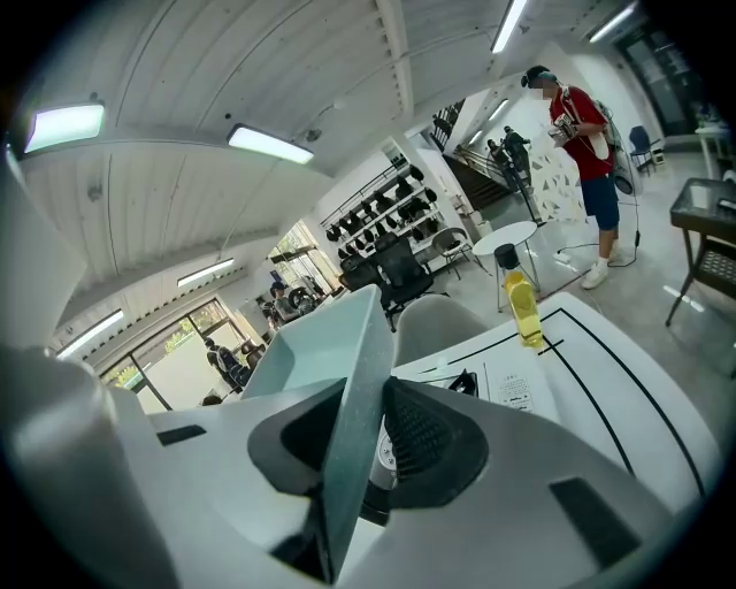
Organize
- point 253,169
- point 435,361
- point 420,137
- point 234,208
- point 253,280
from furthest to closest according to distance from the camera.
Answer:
point 420,137, point 253,280, point 234,208, point 253,169, point 435,361

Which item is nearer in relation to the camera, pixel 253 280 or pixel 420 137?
pixel 253 280

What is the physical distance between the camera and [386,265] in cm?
237.1

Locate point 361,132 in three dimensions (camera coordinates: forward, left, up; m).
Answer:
(2.385, 0.092, 2.766)

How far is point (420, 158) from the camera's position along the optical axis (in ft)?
8.254

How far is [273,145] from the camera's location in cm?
130.3

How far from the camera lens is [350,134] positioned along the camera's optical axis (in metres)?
2.267

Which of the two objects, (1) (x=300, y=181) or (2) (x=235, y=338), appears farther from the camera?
(2) (x=235, y=338)

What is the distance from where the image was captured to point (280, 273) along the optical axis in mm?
5557

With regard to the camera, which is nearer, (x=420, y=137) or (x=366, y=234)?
(x=366, y=234)

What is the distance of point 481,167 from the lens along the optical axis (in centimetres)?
432.8

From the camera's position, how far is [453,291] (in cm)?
227.2

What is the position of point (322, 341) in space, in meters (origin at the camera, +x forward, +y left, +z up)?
(0.149, 0.039, -0.043)

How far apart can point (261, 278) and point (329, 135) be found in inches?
174.62

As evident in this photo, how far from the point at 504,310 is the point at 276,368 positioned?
1.898 metres

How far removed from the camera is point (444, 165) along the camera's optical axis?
3862 millimetres

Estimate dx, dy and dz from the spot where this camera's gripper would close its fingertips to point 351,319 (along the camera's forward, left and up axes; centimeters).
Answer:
(2.9, 0.5, 3.2)

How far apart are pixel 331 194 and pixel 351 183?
42.83 inches

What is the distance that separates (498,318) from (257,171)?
10.971 feet

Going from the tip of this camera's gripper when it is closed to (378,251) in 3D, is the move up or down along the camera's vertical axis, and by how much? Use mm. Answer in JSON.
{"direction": "up", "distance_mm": 631}

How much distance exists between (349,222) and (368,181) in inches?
225.38

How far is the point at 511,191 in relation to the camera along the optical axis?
3.576 metres

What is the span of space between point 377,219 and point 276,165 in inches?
69.14

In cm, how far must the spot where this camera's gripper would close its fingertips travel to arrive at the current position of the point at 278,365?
9.9

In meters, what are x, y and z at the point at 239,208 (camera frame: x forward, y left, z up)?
(2.285, 2.055, 1.356)

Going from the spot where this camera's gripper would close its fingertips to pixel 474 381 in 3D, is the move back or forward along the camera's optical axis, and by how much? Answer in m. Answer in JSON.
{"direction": "forward", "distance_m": 0.105}

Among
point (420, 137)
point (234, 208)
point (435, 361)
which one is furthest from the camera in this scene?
point (420, 137)
